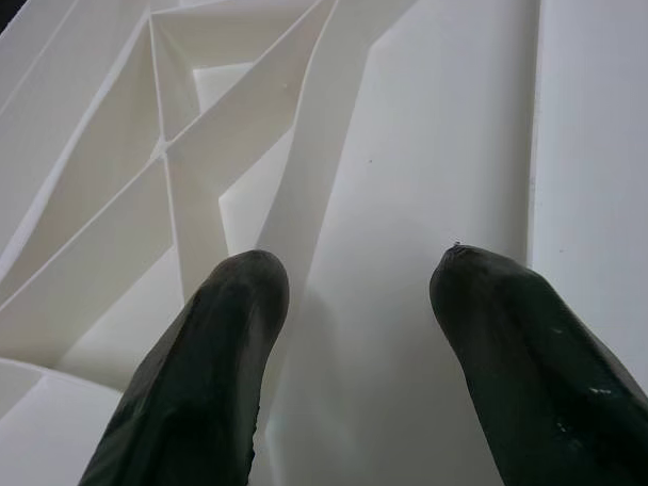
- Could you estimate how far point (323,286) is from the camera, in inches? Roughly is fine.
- I'd estimate 6 in.
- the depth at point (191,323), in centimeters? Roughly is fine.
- It's 7 cm away.
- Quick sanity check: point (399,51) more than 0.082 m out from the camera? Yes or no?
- Yes
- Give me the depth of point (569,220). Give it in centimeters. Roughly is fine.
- Point (569,220) sits about 14 cm away.
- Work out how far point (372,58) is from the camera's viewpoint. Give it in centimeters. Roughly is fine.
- Depth: 20 cm.
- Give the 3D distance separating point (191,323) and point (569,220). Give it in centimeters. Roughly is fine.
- Roughly 12 cm.
